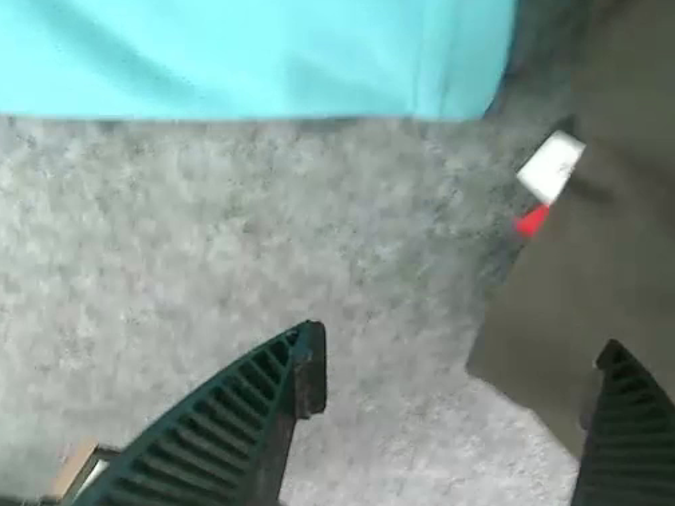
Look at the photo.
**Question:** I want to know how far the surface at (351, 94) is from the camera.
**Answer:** ~14.7 cm

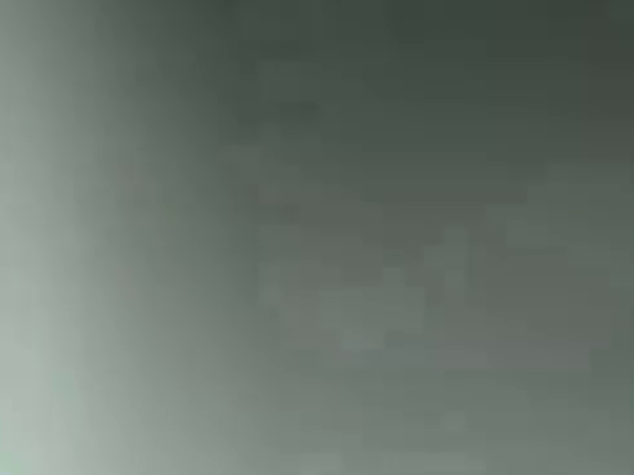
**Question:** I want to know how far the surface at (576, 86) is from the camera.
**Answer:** ~11.9 cm

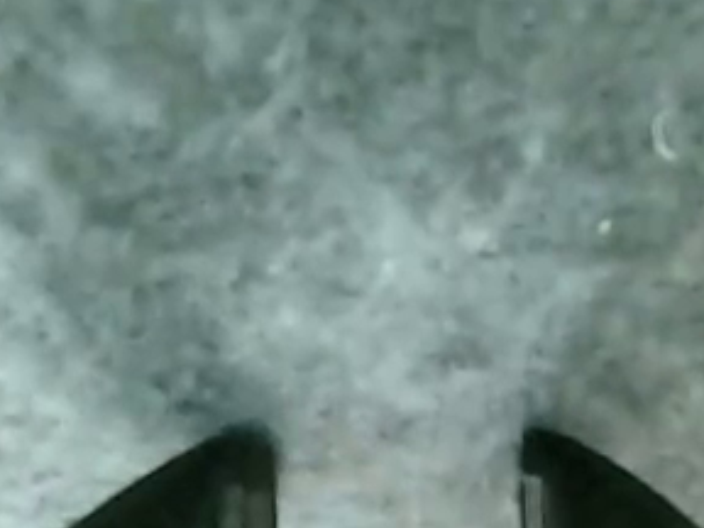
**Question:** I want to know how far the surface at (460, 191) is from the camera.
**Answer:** ~11.8 cm

